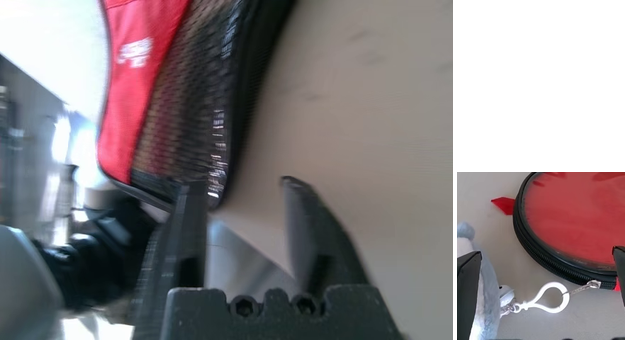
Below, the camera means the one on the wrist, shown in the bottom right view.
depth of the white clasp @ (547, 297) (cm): 21.1
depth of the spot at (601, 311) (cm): 20.9
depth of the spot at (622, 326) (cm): 20.2
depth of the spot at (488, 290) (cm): 15.0
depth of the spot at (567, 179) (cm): 29.3
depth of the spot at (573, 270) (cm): 21.3
